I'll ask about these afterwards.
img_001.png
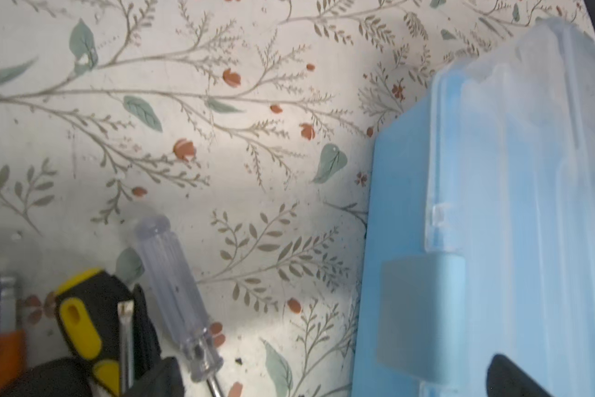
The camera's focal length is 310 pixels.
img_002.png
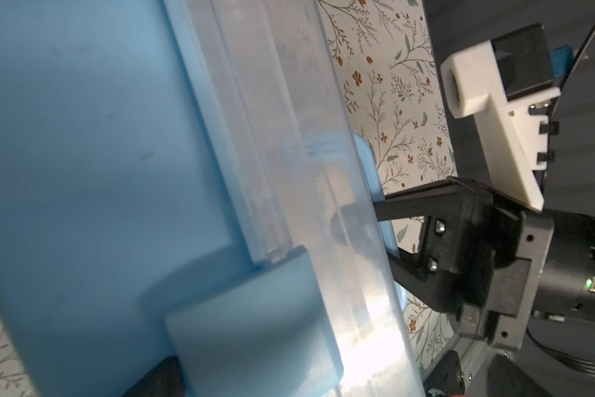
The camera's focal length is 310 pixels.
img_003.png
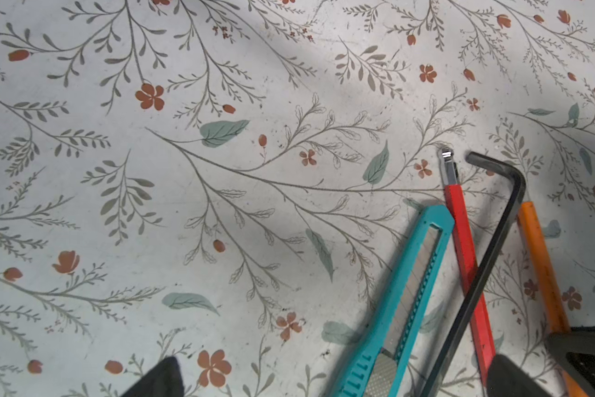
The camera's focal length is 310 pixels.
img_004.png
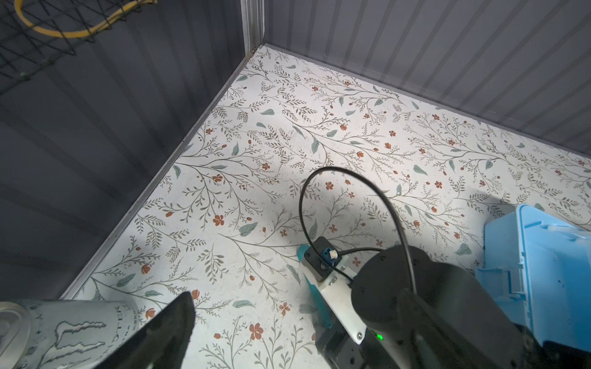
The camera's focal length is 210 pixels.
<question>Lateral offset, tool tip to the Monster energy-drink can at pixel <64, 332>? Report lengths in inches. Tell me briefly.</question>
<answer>7.5 inches to the left, approximately.</answer>
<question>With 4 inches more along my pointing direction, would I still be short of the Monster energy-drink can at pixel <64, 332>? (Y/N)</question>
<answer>N</answer>
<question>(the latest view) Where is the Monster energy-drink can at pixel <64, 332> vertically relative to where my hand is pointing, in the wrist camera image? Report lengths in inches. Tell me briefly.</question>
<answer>Roughly 3.6 inches down.</answer>
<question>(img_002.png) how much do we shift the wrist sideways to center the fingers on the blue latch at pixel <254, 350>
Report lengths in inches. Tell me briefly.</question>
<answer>Probably 0.9 inches to the left.</answer>
